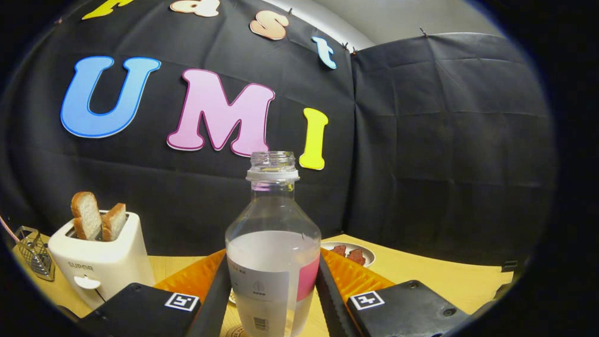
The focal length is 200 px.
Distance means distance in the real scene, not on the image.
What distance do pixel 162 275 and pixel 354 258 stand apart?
1.597ft

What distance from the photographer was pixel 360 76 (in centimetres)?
125.4

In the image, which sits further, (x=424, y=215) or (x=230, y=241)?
(x=424, y=215)

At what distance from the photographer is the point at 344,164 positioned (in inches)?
42.77

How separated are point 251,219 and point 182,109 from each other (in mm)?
504

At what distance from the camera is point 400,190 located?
3.238 feet

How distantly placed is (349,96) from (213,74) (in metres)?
0.921

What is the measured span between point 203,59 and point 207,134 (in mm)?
297

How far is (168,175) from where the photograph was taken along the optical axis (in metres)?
0.428

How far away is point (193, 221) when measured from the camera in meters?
0.476

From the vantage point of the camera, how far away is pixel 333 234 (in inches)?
40.49

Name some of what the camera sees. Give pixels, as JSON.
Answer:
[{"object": "bench", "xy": [439, 281]}]

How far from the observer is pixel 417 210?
0.893m

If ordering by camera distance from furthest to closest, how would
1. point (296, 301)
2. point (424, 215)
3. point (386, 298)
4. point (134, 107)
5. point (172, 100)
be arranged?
point (424, 215) > point (172, 100) > point (134, 107) > point (296, 301) > point (386, 298)

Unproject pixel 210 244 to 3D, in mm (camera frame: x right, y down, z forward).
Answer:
(-266, 268, 511)

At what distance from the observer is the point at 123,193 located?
0.334m

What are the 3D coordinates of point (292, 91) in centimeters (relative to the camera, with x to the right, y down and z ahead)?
(-2.5, -37.7, 77.6)

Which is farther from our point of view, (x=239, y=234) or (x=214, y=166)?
(x=214, y=166)
